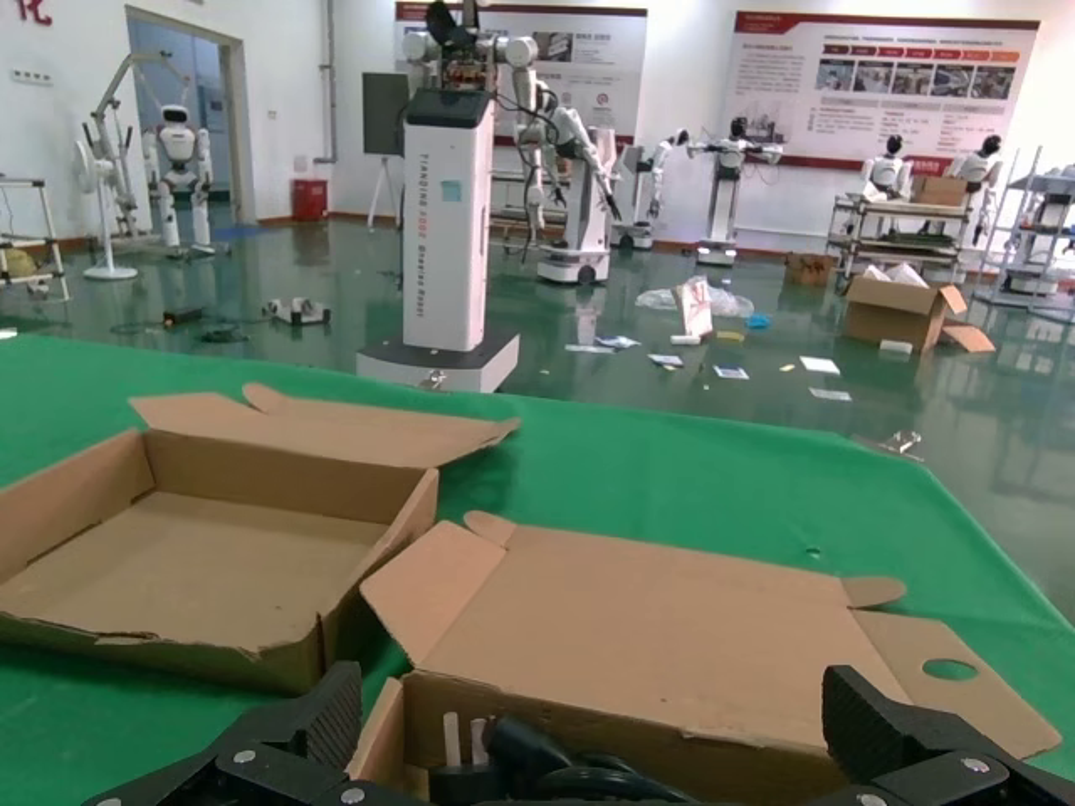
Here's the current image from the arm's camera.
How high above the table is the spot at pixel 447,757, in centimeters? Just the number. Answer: 2.1
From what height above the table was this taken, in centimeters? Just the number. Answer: 26.5
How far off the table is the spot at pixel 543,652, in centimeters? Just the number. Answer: 4.1
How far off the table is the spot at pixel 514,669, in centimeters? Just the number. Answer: 4.5
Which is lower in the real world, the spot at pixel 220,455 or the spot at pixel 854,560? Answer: spot at pixel 854,560
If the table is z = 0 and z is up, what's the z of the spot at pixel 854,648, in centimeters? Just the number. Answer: 2.3
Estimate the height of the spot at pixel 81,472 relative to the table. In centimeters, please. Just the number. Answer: 3.9
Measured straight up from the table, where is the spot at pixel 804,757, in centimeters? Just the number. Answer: 4.5
